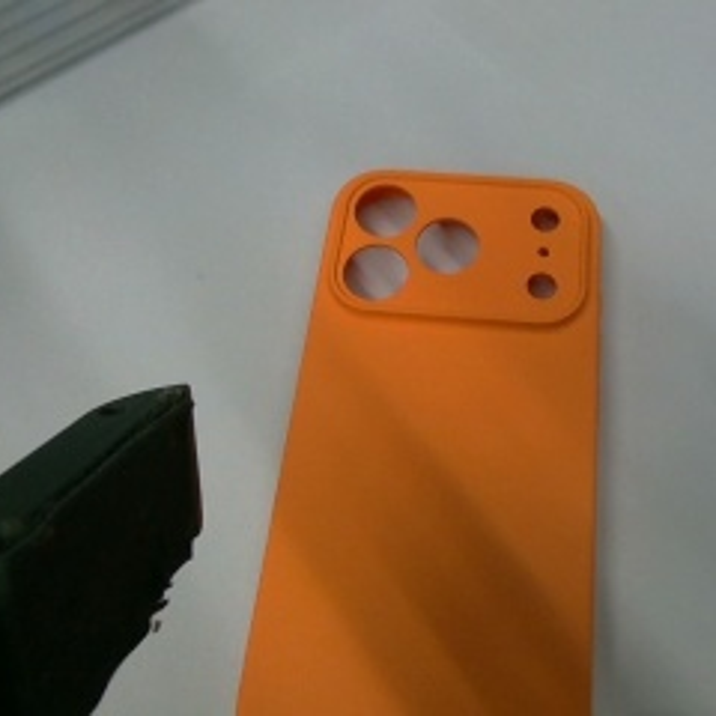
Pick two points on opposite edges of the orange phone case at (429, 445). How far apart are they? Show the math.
Actual size ≈ 7.3 cm
Edge pixels: (289, 442), (596, 450)
Size in the image = √((596 - 289)² + (450 - 442)²) = 307 px
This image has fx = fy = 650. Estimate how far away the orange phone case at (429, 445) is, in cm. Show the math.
Depth = focal length · actual size / size in the image = 650 · 7.3 / 307 = 15.5 cm
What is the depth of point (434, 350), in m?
0.16
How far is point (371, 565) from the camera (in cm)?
14.5
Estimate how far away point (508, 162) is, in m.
0.20
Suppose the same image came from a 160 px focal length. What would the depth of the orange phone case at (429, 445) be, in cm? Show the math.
Depth = focal length · actual size / size in the image = 160 · 7.3 / 307 = 3.8 cm
